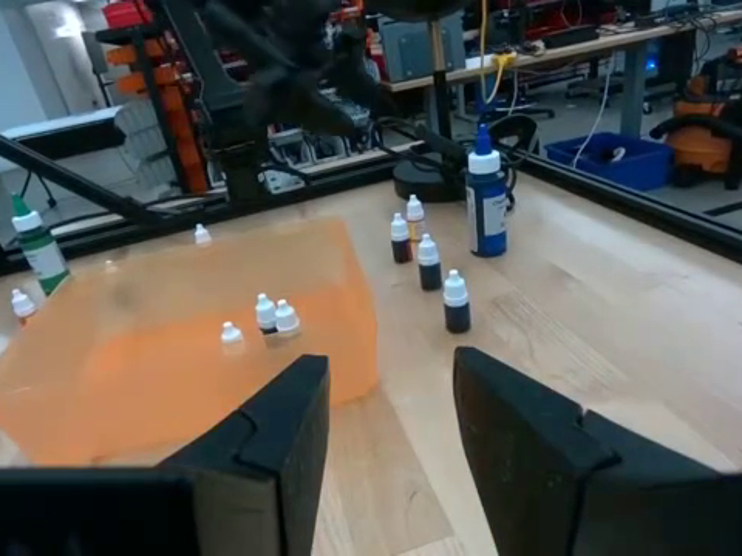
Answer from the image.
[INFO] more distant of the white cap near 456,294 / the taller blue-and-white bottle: taller blue-and-white bottle
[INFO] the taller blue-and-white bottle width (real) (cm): 3
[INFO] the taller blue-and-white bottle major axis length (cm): 11
